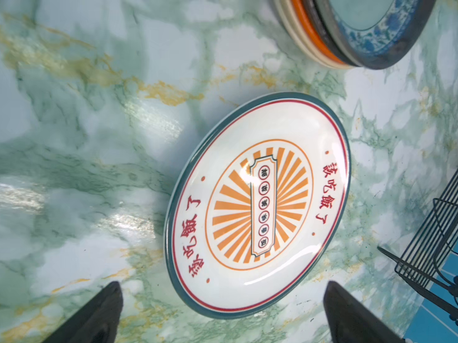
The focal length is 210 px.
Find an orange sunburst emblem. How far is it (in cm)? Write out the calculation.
Location: (261, 195)
Endpoints: (225, 266), (292, 143)
Apparent size = √((292 - 225)² + (266 - 143)²) = 140 px
True size ≈ 11.1 cm
Distance from the camera = focal length × true size / apparent size = 210 × 11.1 / 140 = 16.6 cm
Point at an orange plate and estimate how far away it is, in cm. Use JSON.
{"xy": [307, 25], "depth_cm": 11.3}
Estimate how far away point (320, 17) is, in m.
0.105
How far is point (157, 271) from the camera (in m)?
0.153
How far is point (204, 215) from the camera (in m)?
0.150
